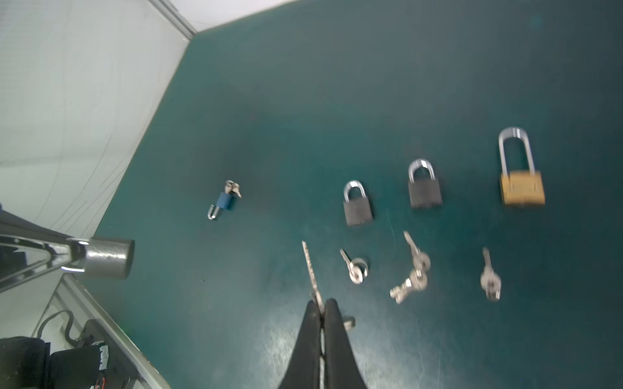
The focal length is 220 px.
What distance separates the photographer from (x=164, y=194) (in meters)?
0.478

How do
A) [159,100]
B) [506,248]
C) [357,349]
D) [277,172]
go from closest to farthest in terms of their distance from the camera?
[506,248] → [357,349] → [277,172] → [159,100]

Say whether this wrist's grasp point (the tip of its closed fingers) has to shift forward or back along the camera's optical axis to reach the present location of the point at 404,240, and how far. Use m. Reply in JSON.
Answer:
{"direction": "forward", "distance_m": 0.147}

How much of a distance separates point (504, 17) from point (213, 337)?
1.811 ft

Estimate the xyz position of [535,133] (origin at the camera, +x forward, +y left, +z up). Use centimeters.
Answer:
(22.1, -21.4, 5.1)

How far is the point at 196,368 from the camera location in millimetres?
305

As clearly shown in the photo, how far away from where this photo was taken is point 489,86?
255 millimetres

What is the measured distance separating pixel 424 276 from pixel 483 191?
0.332 feet

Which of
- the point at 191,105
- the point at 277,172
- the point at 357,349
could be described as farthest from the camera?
the point at 191,105

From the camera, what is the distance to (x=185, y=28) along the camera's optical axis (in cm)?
69.2

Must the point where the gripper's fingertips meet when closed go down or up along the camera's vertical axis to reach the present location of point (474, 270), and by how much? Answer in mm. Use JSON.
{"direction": "down", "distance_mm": 23}

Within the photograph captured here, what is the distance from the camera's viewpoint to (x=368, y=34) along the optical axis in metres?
0.366

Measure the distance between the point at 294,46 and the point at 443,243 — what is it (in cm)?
43.1

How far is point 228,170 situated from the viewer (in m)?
0.411

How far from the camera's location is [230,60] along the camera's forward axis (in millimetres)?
542

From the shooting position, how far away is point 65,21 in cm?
50.1

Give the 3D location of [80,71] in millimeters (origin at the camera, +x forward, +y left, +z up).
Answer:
(530, 587, 261)

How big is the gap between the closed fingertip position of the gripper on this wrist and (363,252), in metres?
0.171

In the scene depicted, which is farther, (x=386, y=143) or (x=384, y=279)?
(x=386, y=143)

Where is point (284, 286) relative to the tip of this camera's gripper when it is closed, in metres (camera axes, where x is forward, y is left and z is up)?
(0.192, 0.050, -0.071)

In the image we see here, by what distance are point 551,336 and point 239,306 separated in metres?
0.328

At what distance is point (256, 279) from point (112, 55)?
2.274 feet

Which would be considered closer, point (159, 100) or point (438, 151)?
point (438, 151)

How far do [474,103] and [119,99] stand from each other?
817mm

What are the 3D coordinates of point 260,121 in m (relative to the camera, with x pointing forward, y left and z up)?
(0.415, 0.118, 0.117)

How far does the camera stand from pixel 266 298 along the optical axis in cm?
29.2

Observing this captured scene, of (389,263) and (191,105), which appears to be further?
(191,105)
